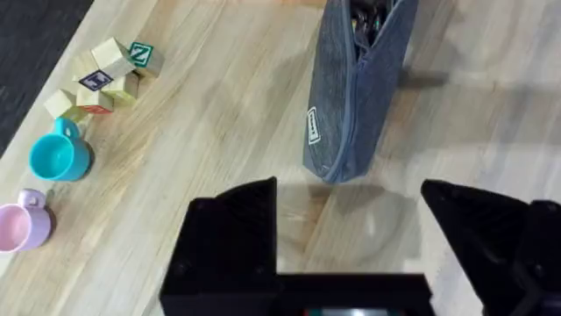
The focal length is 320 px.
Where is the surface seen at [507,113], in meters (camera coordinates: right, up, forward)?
(0.262, 0.055, 0.365)

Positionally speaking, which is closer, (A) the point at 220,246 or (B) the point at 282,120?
(A) the point at 220,246

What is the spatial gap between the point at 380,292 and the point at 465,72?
38.7cm

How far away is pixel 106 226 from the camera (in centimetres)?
38.8

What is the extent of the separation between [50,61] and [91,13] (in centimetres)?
127.0

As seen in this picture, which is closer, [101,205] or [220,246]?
[220,246]

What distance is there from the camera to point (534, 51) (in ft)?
1.229

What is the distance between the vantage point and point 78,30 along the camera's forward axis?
1.441 feet

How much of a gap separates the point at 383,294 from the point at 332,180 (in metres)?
0.261

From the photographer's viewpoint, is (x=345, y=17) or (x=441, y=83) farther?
(x=441, y=83)

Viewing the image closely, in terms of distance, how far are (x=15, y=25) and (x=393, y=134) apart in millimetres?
1843

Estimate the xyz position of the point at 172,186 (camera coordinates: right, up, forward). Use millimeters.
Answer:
(-129, -31, 389)

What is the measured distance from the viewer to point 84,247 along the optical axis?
386 millimetres

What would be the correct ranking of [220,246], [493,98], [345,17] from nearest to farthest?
[220,246], [345,17], [493,98]

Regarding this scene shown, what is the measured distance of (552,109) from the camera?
14.23 inches

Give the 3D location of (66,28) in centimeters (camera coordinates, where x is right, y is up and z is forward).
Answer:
(-96.2, 60.2, 144.8)

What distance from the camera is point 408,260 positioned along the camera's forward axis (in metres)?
0.348

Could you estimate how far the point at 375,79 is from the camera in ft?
1.046

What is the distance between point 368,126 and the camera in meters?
0.330

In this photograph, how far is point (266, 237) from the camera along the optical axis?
0.320ft

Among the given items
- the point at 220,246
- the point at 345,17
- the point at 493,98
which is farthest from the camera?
the point at 493,98

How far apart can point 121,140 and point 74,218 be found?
11.0cm

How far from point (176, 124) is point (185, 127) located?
0.041 ft
